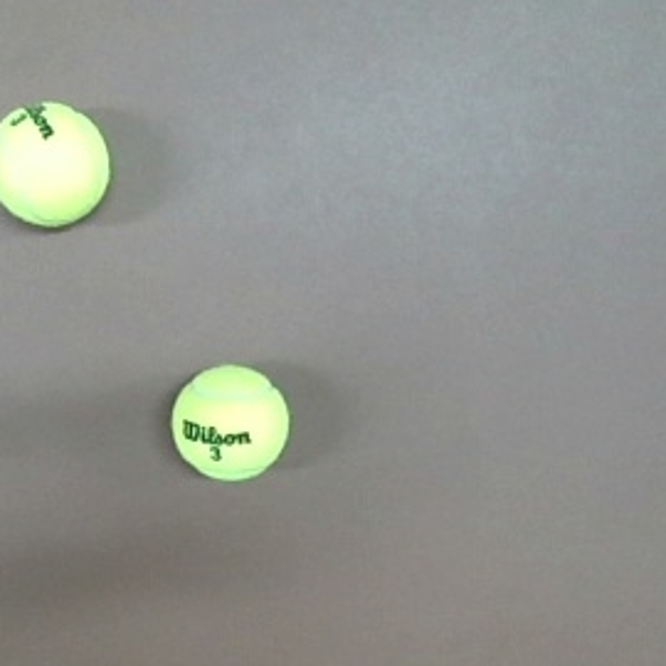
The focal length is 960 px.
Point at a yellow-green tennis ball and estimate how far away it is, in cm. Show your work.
Position in the image: (230, 413)
Edge pixels: (171, 423), (287, 423)
Span in the image = 287 - 171 = 116 px
True span: about 6.7 cm
Depth = focal length * true span / span in the image = 960 * 6.7 / 116 = 55.4 cm
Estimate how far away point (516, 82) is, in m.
0.560
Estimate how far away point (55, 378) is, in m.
0.601
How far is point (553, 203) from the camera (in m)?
0.575
